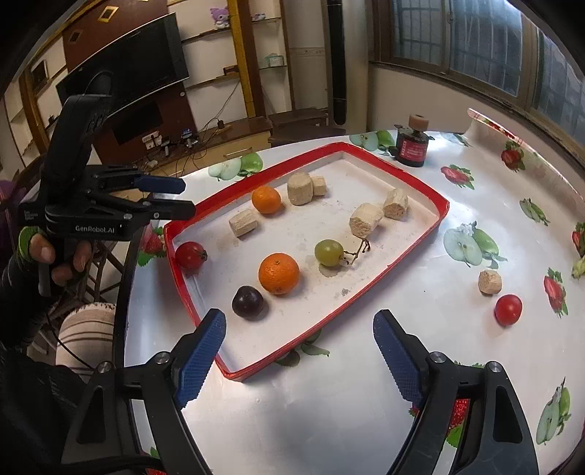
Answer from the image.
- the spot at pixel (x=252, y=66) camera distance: 139.1 cm.
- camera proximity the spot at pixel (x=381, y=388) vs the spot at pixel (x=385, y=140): The spot at pixel (x=381, y=388).
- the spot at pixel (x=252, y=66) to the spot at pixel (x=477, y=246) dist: 203.8 cm.
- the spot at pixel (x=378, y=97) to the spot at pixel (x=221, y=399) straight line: 223.4 cm.
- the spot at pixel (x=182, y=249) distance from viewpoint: 21.7 cm.
